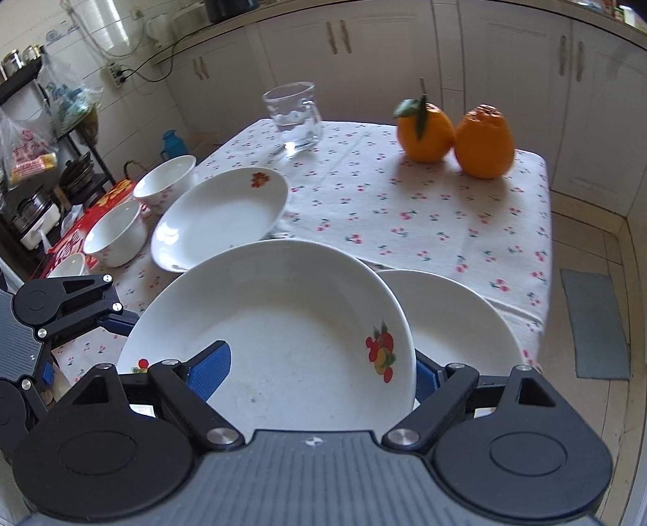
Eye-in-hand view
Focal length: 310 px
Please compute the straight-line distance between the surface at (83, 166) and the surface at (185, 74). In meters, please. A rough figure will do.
0.77
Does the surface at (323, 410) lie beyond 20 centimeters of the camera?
No
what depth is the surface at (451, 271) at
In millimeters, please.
261
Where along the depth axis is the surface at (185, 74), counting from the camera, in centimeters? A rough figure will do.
139
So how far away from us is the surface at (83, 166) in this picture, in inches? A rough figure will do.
44
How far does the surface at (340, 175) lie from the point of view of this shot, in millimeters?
393
